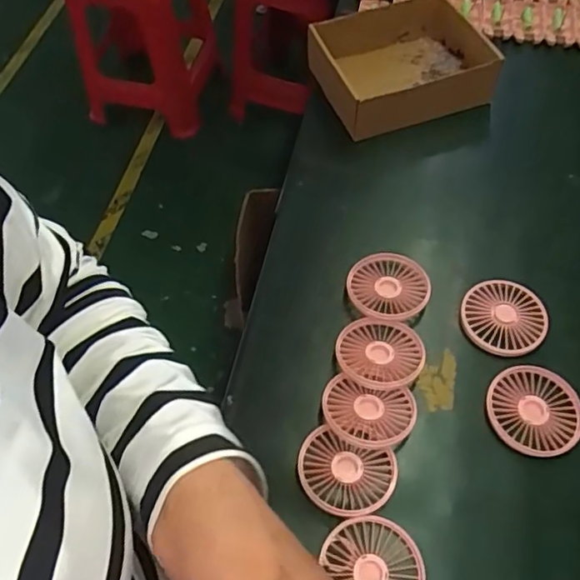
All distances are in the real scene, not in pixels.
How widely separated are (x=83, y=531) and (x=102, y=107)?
5.337 feet

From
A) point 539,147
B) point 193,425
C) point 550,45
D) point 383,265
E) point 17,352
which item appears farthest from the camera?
point 550,45

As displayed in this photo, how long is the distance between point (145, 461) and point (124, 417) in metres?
0.028

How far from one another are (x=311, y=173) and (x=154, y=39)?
950 millimetres

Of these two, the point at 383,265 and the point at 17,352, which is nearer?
the point at 17,352

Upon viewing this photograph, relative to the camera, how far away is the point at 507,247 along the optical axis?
69.2 centimetres

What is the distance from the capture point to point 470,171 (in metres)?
0.765

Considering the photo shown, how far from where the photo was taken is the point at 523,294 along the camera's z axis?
61.9 cm

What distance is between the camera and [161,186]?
1.668 meters

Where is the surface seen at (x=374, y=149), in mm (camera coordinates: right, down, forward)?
(116, -193, 785)

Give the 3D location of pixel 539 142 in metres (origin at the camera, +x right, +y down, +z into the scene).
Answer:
(0.337, -0.199, 0.771)

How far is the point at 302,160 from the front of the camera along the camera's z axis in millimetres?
761

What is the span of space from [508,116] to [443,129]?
94 millimetres

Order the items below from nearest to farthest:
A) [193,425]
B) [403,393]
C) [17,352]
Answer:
1. [17,352]
2. [193,425]
3. [403,393]

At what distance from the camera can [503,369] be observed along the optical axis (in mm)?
584

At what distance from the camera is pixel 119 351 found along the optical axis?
1.018 ft

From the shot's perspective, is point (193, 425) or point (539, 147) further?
point (539, 147)

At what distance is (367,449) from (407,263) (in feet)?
0.714

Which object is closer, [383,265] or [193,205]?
[383,265]

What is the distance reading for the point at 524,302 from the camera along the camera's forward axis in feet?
2.023

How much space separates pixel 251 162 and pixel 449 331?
3.845ft

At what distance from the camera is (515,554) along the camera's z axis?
0.502 metres

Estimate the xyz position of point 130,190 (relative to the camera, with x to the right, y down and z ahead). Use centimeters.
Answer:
(-44.5, -27.8, 159.4)
